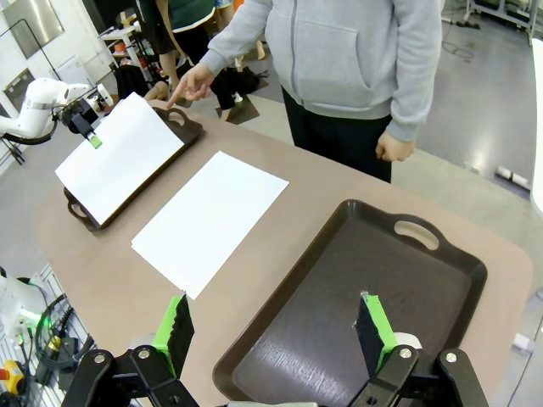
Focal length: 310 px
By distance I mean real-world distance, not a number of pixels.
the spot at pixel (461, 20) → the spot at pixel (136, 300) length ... 433.8 centimetres
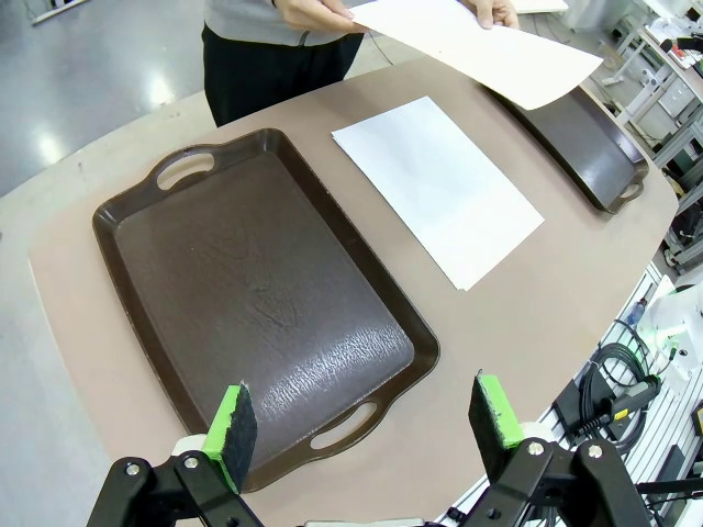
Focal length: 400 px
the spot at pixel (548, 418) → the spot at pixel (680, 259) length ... 192.3 centimetres
